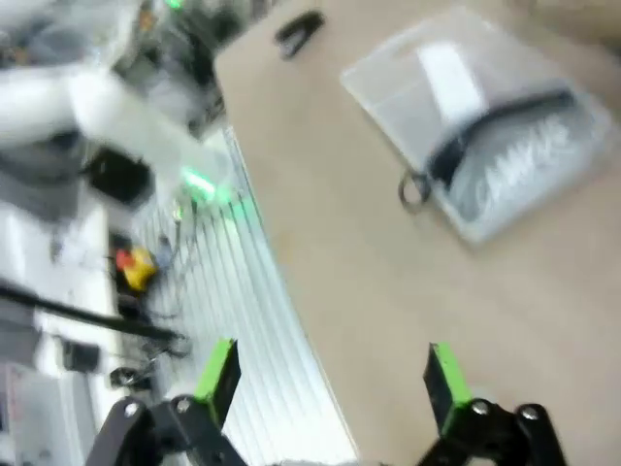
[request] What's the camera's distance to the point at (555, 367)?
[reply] 10.8 inches
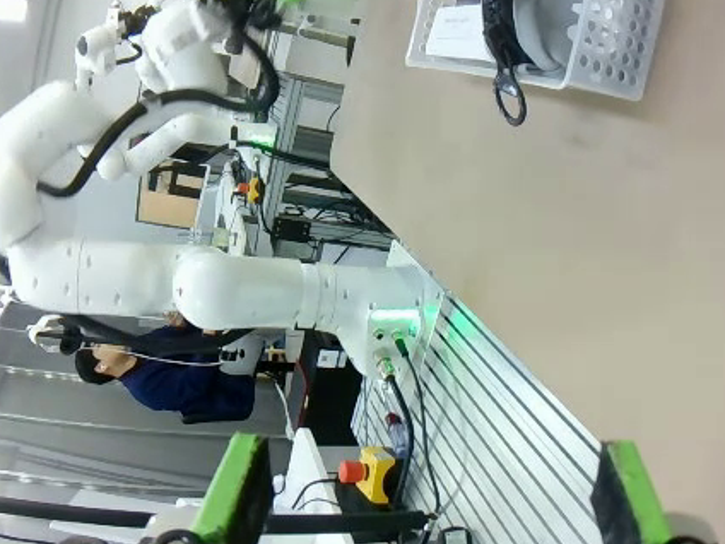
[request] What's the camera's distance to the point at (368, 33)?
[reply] 38.3 inches
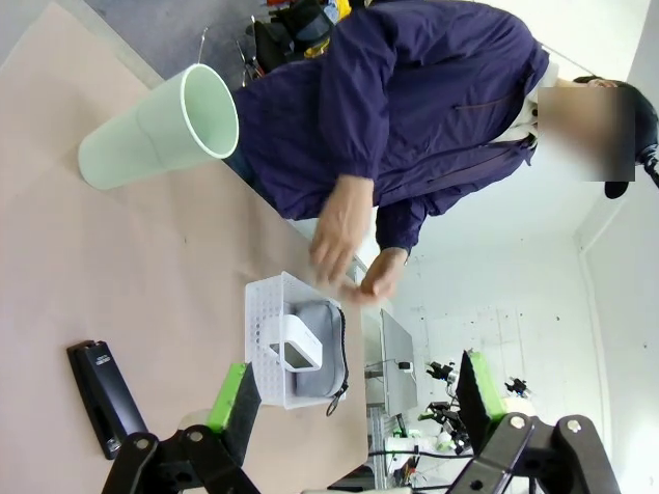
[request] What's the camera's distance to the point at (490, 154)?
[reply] 27.3 inches
